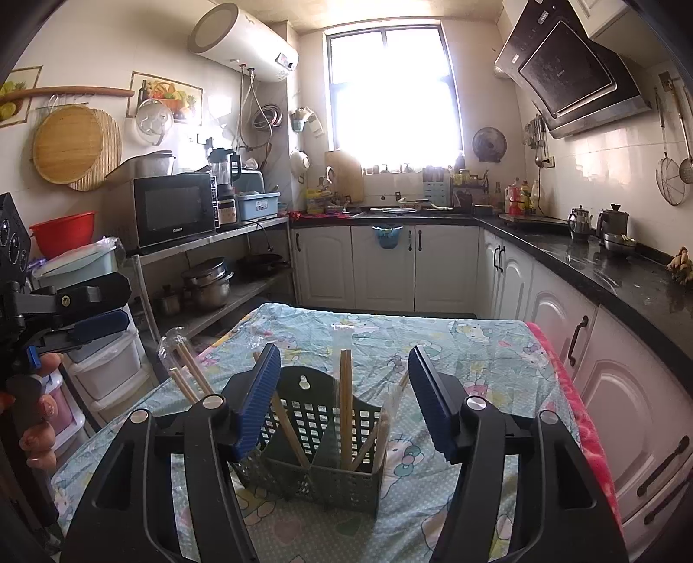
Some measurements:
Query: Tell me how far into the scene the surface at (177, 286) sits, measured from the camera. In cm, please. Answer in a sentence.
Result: Looking through the camera, the surface at (177, 286) is about 122.3 centimeters away.
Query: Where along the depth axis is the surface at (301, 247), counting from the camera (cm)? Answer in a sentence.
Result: The distance between the lens and the surface at (301, 247) is 181.5 centimeters.
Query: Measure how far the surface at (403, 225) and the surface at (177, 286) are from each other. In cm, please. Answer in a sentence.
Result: The real-world distance between the surface at (403, 225) and the surface at (177, 286) is approximately 136.0 centimeters.
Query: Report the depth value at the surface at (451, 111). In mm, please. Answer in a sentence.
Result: The distance from the camera to the surface at (451, 111) is 1761 millimeters.
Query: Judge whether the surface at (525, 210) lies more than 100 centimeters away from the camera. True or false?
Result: true
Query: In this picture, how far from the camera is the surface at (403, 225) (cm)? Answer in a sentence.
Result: From the viewpoint of this photo, the surface at (403, 225) is 158.2 centimeters away.
